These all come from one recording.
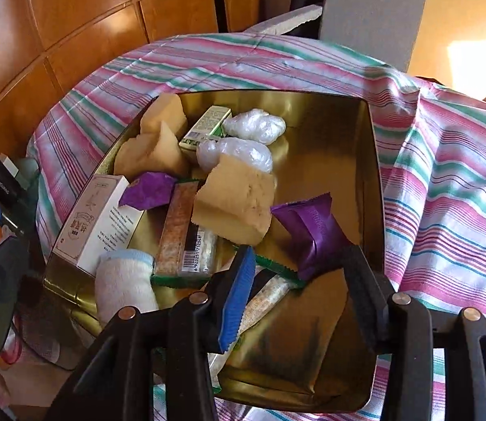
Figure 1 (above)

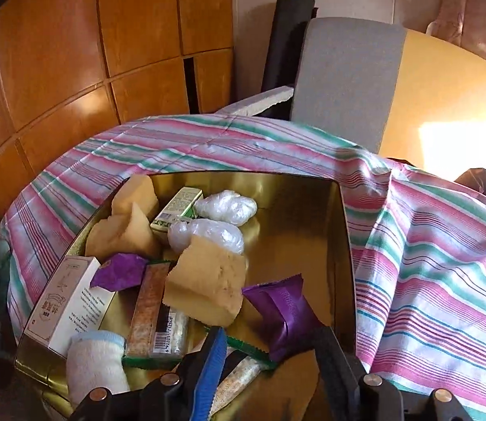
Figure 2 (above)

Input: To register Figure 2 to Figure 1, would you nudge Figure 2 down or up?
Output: Up.
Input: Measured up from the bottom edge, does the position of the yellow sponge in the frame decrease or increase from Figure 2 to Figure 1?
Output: Increase.
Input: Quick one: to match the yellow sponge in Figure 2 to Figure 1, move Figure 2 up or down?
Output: Up.
